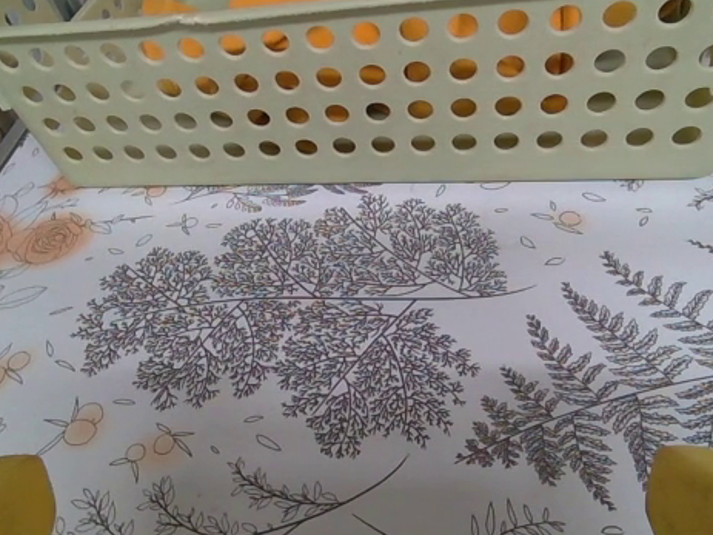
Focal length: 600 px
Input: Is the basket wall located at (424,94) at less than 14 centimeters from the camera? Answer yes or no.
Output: No
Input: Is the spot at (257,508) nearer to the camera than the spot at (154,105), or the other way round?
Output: The spot at (257,508)
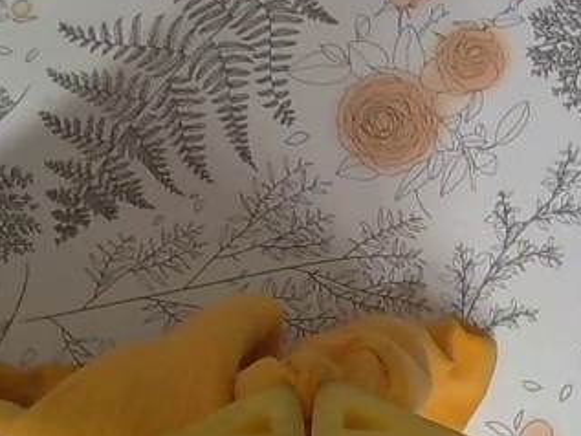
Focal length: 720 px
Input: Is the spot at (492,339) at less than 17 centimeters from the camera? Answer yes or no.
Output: No
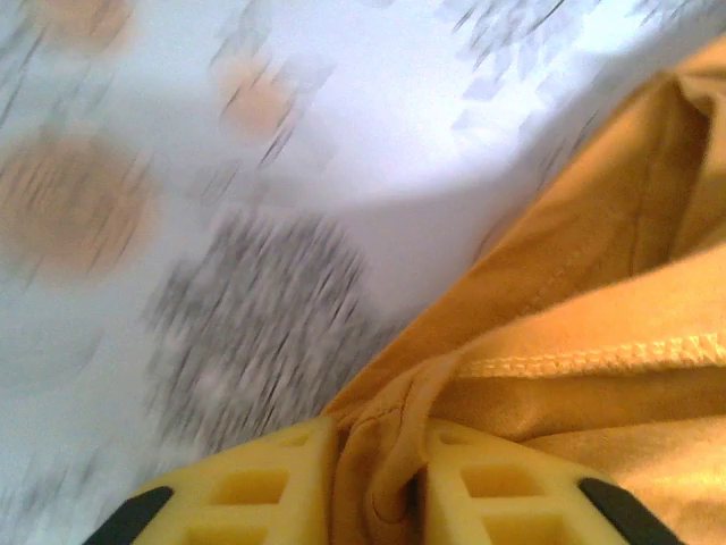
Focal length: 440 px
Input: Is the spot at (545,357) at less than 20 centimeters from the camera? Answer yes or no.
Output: Yes
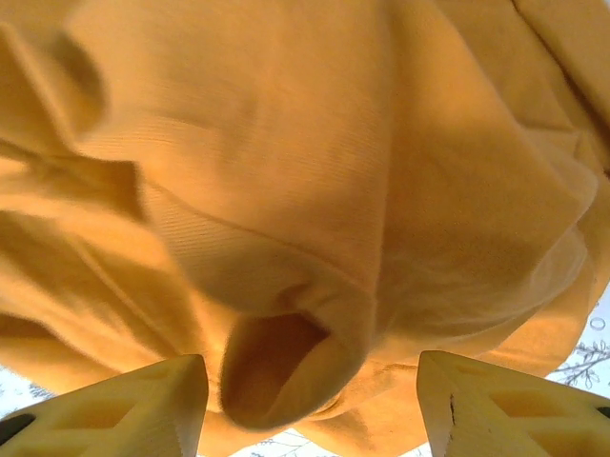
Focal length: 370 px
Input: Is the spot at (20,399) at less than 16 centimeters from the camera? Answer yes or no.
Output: No
